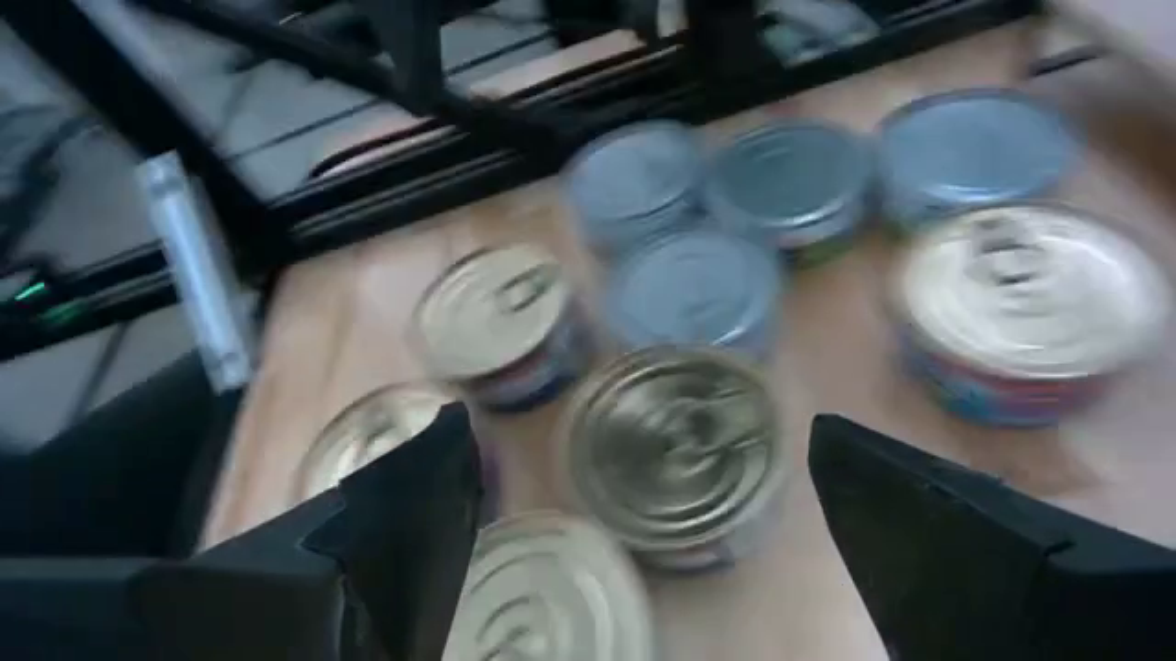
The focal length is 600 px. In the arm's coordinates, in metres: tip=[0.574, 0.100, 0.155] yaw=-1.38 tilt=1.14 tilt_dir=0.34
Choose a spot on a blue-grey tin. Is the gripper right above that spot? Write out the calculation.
Blue-grey tin: at (791, 175)
Where the gripper would land: (753, 654)
Gap right in the picture ≈ 0.061 m
Gap up in the picture ≈ 0.207 m
Picture right, in the arm's axes = (cos(yaw), sin(yaw)) = (cos(-1.38), sin(-1.38)) = (0.190, -0.982)
Picture up, in the arm's axes = (-sin(yaw), cos(yaw)) = (0.982, 0.190)
Move = gap right × picture right + gap up × picture up = 0.061 × (0.190, -0.982) + 0.207 × (0.982, 0.190) = (0.215, -0.021) m
Target = tip + move = (0.574, 0.100) + (0.215, -0.021) = (0.789, 0.079) m
Length of the move = √(0.215² + (-0.021)²) = 0.216 m
Lined up (within 0.02 m)? 0.216 ≥ 0.02, so no
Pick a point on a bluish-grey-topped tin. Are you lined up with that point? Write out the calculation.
Bluish-grey-topped tin: at (978, 147)
Where the gripper would land: (753, 654)
Gap right in the picture ≈ 0.145 m
Gap up in the picture ≈ 0.194 m
Picture right, in the arm's axes = (cos(yaw), sin(yaw)) = (cos(-1.38), sin(-1.38)) = (0.190, -0.982)
Picture up, in the arm's axes = (-sin(yaw), cos(yaw)) = (0.982, 0.190)
Move = gap right × picture right + gap up × picture up = 0.145 × (0.190, -0.982) + 0.194 × (0.982, 0.190) = (0.218, -0.106) m
Target = tip + move = (0.574, 0.100) + (0.218, -0.106) = (0.792, -0.006) m
Length of the move = √(0.218² + (-0.106)²) = 0.242 m
Lined up (within 0.02 m)? 0.242 ≥ 0.02, so no
